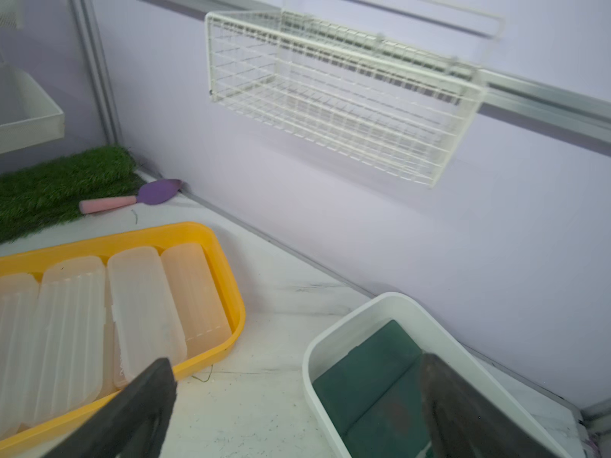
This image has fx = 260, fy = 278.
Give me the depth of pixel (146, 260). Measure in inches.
17.6 in
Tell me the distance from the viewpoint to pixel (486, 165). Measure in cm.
37.2 cm
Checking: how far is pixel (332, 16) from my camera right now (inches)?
13.7 in
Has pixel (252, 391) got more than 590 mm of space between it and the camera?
no
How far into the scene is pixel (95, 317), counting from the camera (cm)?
37.3 cm
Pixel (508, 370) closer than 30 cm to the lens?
no
